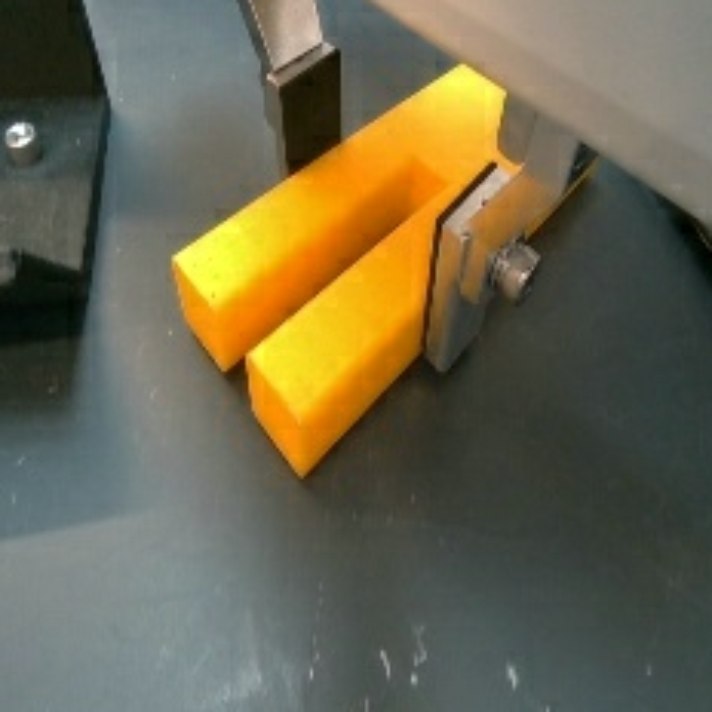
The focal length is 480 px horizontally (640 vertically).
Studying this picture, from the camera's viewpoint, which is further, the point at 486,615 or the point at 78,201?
the point at 78,201

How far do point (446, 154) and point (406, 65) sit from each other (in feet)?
0.294

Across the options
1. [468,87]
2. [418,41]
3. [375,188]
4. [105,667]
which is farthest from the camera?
[418,41]

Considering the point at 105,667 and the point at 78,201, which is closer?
the point at 105,667

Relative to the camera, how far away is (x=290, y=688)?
0.099 meters

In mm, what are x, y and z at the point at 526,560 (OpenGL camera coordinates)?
(41, -37, -115)

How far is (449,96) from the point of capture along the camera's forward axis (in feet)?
0.525

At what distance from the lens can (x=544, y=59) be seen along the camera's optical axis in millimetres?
62

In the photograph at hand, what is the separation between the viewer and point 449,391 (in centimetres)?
13.6

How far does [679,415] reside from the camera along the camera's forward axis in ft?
0.454

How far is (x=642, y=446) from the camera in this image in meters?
0.133

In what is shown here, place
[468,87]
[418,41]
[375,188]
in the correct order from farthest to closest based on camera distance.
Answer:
[418,41]
[468,87]
[375,188]

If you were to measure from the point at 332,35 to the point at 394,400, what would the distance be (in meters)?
0.155

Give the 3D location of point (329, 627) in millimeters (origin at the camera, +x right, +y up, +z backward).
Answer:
(-6, -45, -105)

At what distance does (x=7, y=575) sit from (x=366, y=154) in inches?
4.73

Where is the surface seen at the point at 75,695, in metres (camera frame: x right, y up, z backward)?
(-0.057, -0.051, -0.096)

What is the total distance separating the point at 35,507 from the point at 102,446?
0.057ft

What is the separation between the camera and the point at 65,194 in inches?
6.00

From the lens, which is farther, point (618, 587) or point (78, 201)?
point (78, 201)

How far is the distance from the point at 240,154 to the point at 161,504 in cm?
10.5

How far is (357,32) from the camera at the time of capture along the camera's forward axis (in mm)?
228

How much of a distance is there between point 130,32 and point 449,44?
0.199 meters

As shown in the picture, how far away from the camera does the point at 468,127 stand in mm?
153
